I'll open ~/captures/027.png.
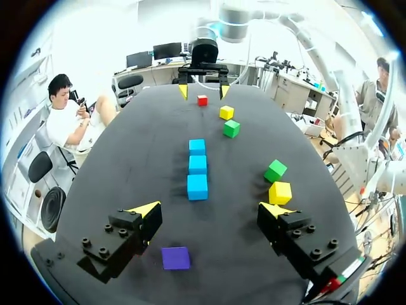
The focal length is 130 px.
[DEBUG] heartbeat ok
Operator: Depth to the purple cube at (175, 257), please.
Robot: approximately 12.0 centimetres
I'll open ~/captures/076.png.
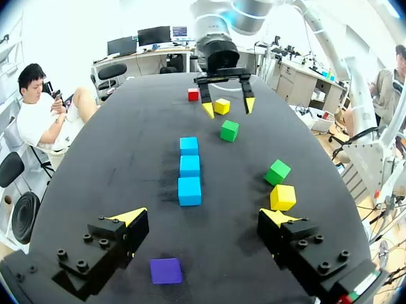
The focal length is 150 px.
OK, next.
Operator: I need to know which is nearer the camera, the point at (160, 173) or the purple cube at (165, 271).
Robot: the purple cube at (165, 271)
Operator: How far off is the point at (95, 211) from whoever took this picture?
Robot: approximately 18.8 centimetres
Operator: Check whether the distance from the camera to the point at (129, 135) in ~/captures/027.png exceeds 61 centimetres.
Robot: no
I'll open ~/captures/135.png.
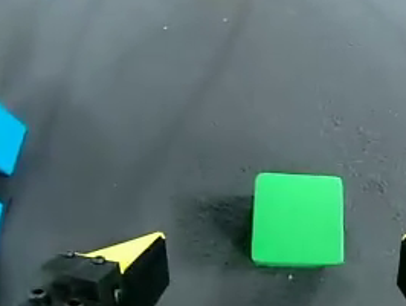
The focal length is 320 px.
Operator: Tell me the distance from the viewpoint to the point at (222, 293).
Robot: approximately 12.6 centimetres
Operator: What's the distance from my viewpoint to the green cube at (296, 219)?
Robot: approximately 10.4 centimetres
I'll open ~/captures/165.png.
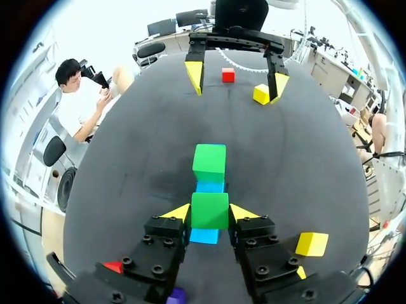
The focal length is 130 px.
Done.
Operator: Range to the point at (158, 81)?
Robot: approximately 36.2 centimetres
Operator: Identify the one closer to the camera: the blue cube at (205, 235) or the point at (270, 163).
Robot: the blue cube at (205, 235)
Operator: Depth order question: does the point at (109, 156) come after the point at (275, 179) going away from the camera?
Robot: yes
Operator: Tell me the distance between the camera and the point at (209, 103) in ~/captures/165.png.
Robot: approximately 26.6 centimetres
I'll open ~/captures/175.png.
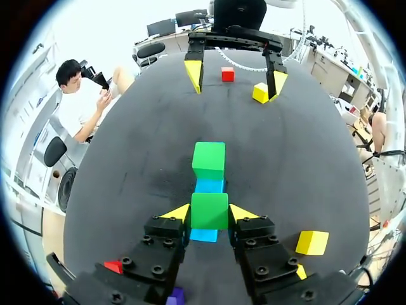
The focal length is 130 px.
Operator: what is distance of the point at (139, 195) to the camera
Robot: approximately 17.7 centimetres
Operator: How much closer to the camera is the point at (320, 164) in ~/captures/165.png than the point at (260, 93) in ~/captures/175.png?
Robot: 7.1 centimetres
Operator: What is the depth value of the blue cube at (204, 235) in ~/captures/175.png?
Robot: approximately 11.8 centimetres
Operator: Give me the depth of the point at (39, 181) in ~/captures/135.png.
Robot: approximately 16.1 centimetres
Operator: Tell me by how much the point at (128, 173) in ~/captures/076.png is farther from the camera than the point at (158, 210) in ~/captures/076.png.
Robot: approximately 4.4 centimetres
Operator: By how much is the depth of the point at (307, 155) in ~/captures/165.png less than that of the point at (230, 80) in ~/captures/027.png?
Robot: 251.1 centimetres
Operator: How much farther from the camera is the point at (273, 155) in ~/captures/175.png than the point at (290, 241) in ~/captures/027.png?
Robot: 14.0 centimetres
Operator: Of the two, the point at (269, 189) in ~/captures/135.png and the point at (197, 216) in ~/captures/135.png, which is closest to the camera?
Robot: the point at (269, 189) in ~/captures/135.png
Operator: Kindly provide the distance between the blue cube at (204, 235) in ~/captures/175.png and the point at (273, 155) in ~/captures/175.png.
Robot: approximately 15.2 centimetres
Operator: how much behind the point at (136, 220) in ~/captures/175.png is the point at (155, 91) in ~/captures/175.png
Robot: approximately 16.2 centimetres
